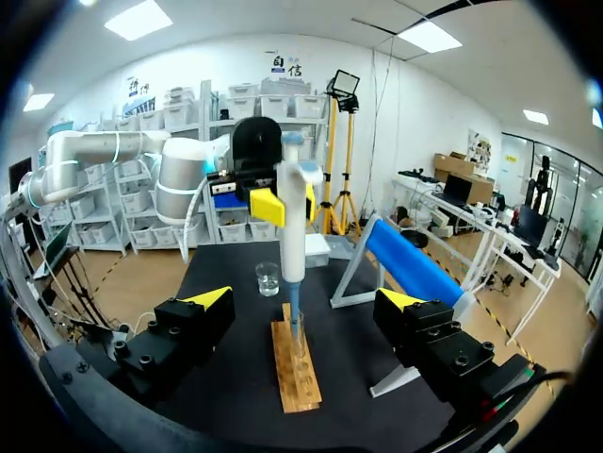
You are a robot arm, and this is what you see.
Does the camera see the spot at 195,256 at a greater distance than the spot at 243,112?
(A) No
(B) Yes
A
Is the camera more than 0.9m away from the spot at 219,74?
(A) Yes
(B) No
A
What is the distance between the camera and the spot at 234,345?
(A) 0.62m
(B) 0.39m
B
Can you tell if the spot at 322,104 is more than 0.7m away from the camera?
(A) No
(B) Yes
B
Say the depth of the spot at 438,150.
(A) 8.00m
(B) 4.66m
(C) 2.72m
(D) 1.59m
C
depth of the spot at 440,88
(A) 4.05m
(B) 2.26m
B
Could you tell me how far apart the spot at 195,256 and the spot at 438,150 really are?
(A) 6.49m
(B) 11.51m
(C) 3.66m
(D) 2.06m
C
